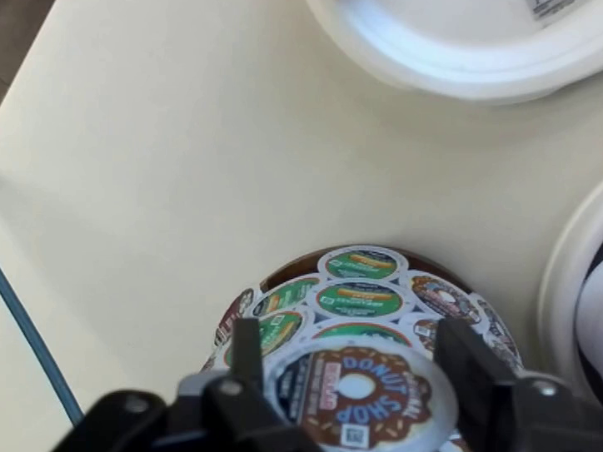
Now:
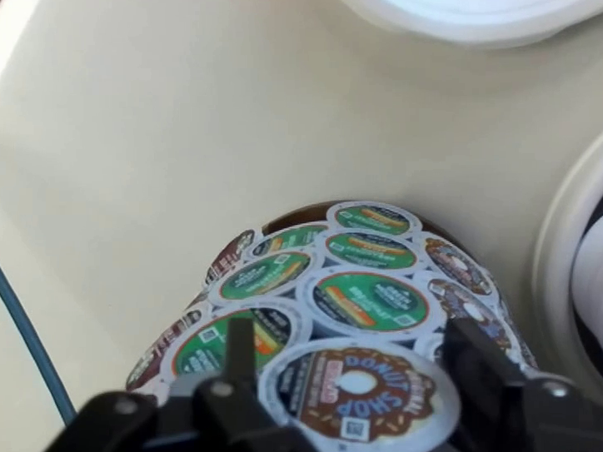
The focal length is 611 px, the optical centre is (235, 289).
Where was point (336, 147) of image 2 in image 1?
[347, 194]
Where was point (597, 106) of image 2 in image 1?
[595, 156]
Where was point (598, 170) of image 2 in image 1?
[598, 217]
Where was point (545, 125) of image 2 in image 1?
[547, 173]
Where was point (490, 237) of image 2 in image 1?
[497, 278]
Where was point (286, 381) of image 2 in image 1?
moved
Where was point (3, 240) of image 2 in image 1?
[25, 282]
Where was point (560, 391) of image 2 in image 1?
on the gripper
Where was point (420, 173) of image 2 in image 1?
[428, 218]
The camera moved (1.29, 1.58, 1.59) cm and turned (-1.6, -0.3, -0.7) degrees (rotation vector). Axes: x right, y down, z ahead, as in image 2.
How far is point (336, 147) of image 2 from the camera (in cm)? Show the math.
Same point in image 1: (347, 194)
Lens distortion: small
With the camera's turn undone = (347, 194) rotated by (1.6, 0.3, 0.7) degrees = (352, 178)
Disparity in y = 178 - 147 = 31 px
Pixels from centre = 178 - 289 = -111 px
Depth = (focal length · move down - pixels from centre · move ahead) / disparity = (611 · 1.58 - (-111) · 1.59) / 31 = (965.38 - (-176.49)) / 31 = 1141.87 / 31 = 36.8 cm
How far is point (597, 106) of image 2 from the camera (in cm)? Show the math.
Same point in image 1: (595, 156)
Lens distortion: small
With the camera's turn undone = (595, 156) rotated by (1.6, 0.3, 0.7) degrees = (603, 142)
Disparity in y = 142 - 106 = 36 px
Pixels from centre = 142 - 289 = -147 px
Depth = (focal length · move down - pixels from centre · move ahead) / disparity = (611 · 1.58 - (-147) · 1.59) / 36 = (965.38 - (-233.73)) / 36 = 1199.11 / 36 = 33.3 cm
